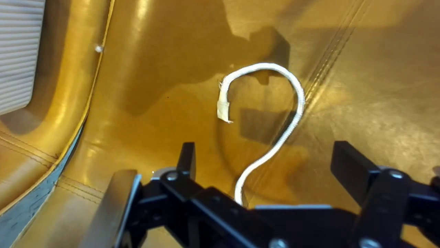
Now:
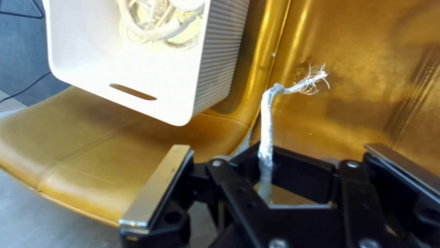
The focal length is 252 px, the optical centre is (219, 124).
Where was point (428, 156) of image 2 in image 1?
hidden
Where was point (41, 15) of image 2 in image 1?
out of view
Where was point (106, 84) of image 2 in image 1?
out of view
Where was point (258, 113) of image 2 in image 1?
[76, 138]
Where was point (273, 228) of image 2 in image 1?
on the gripper
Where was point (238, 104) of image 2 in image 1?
[44, 119]
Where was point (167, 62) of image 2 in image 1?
out of view
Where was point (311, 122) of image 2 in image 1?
[153, 160]
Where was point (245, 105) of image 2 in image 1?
[53, 124]
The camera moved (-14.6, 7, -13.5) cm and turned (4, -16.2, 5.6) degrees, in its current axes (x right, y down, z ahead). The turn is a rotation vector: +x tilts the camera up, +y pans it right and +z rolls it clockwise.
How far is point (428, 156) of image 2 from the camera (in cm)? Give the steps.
Match in image 1: hidden, so can't triangulate
Depth by eye ≈ 38.2 cm
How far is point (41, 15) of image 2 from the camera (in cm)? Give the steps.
Match in image 1: out of view, so can't triangulate
Depth by eye ≈ 159.0 cm
